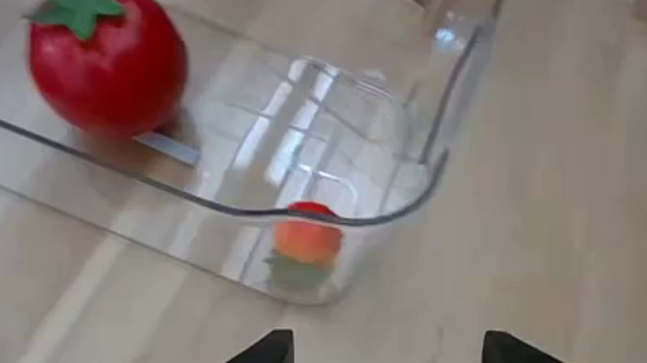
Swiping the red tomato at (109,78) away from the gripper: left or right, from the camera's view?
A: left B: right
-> A
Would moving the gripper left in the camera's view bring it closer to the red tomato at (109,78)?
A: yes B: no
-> A
